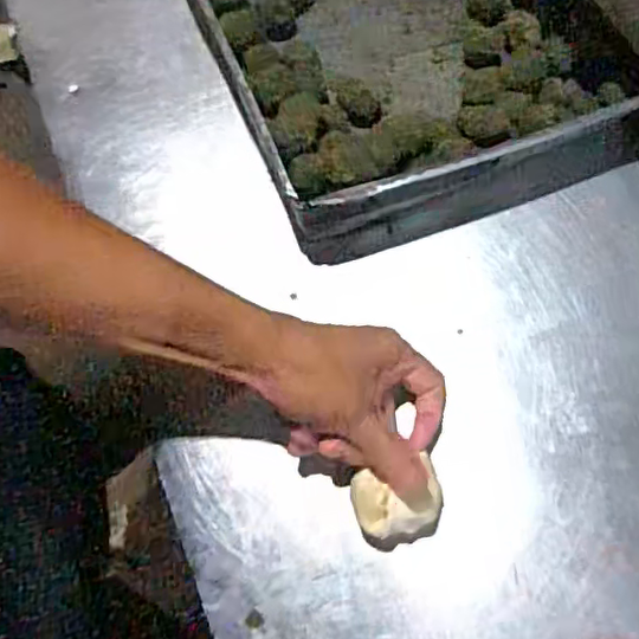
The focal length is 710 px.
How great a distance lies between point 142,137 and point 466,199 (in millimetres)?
253

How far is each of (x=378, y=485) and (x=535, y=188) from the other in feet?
0.813

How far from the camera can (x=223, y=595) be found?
1.489 ft

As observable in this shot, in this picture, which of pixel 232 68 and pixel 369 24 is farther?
pixel 369 24

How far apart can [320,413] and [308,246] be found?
0.491 feet

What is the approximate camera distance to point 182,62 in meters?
0.576

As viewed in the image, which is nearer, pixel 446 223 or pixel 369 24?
pixel 446 223

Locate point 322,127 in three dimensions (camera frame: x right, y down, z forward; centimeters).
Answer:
(0.4, -13.6, 49.2)

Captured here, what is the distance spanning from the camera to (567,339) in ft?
1.569

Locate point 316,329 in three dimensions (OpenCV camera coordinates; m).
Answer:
(0.001, 0.004, 0.417)

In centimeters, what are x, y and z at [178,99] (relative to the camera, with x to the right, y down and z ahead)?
(-10.9, -17.6, 56.9)

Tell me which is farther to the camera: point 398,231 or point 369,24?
point 369,24

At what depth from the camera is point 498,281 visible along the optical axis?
1.611ft

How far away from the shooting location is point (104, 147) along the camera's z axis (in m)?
0.561

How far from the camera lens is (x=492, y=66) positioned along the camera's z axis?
0.527m

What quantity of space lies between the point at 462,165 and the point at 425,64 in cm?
14.3

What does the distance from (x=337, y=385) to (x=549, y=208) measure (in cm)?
22.4

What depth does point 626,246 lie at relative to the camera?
0.491m

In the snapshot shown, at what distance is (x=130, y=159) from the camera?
55.7cm

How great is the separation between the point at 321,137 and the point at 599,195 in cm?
21.0

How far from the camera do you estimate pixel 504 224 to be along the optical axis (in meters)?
0.501
